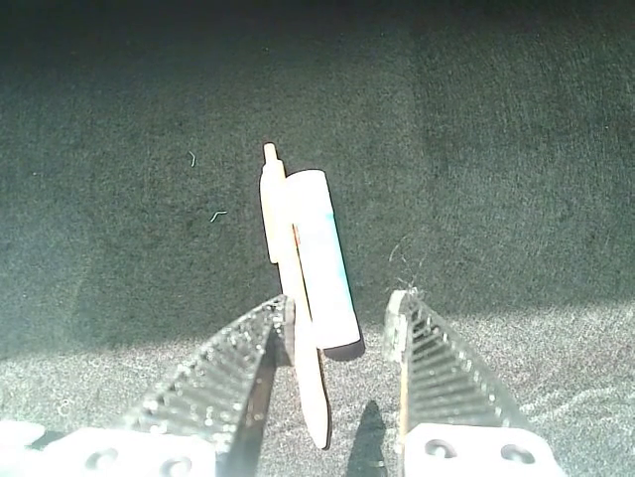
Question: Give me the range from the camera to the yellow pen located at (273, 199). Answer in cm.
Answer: 22.9 centimeters

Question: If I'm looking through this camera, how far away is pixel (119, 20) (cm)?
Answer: 25.1 centimeters

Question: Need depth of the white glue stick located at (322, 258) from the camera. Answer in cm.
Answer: 22.1 centimeters

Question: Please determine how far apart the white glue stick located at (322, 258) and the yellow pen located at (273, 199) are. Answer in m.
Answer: 0.040 meters

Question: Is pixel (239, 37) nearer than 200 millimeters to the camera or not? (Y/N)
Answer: N

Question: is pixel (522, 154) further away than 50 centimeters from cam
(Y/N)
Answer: N

